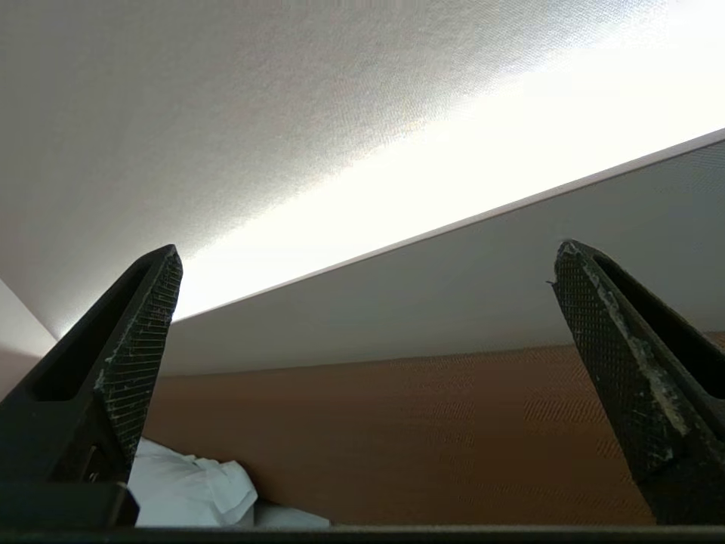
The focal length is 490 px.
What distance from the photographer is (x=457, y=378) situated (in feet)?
1.321

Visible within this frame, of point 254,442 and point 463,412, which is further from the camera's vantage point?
point 254,442

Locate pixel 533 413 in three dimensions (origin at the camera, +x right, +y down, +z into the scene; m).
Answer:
(0.123, 0.103, 0.362)

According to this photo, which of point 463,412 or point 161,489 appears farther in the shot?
point 161,489

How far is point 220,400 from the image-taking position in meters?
0.784

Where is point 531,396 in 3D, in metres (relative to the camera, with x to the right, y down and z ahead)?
(0.120, 0.090, 0.357)

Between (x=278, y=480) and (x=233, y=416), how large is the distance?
0.461 feet

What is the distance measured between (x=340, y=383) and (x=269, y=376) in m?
0.176

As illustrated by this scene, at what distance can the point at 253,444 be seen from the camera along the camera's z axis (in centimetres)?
79.6

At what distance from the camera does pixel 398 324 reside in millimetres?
484

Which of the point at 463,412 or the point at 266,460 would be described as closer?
the point at 463,412

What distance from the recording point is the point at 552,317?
0.378 m

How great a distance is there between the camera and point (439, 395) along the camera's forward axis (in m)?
0.426

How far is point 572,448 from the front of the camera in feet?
1.166

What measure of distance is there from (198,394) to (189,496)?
0.180 meters

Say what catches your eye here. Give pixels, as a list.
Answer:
- headboard (414, 437)

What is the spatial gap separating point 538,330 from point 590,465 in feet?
0.331

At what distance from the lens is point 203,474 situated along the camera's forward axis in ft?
2.852
